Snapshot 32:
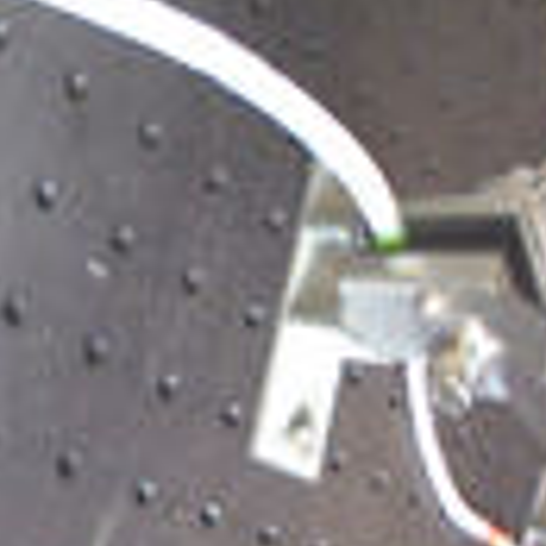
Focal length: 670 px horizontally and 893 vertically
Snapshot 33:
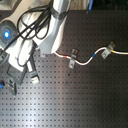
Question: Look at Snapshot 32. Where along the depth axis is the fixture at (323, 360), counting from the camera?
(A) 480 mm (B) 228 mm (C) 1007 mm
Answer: B

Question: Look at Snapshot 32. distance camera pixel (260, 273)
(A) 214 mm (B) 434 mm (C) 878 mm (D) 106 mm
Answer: A

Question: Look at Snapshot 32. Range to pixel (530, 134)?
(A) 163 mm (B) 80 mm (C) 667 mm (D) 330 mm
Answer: D

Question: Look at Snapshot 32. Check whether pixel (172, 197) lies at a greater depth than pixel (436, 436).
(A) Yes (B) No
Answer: B

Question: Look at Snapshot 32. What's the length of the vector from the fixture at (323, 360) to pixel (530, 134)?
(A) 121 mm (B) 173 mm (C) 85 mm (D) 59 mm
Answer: B

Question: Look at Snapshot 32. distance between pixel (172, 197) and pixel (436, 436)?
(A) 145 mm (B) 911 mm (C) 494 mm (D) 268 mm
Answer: A

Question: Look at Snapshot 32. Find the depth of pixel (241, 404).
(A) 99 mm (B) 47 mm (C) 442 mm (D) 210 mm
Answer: D

